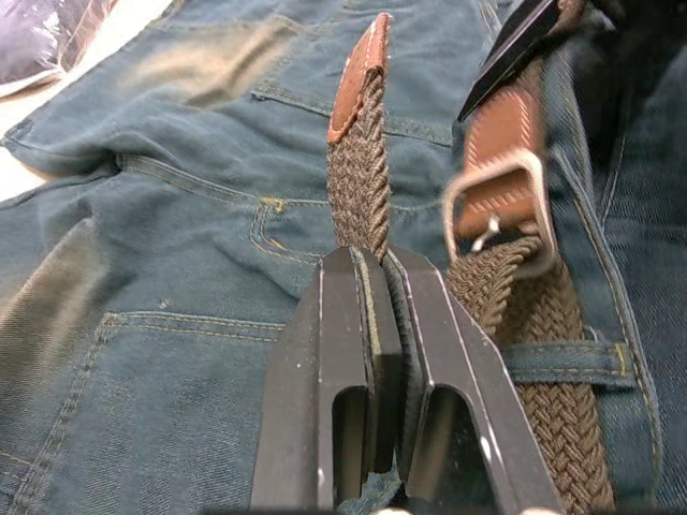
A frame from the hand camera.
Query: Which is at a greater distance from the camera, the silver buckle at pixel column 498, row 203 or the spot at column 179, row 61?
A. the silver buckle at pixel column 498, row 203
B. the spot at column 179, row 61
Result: B
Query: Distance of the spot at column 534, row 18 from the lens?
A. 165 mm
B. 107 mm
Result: A
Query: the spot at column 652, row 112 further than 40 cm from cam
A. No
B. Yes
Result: A
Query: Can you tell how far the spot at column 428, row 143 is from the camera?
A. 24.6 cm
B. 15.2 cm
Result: A
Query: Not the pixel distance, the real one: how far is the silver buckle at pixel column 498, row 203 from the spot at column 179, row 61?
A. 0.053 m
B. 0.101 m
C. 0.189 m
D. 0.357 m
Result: D
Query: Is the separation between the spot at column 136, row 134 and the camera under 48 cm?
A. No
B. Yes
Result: B
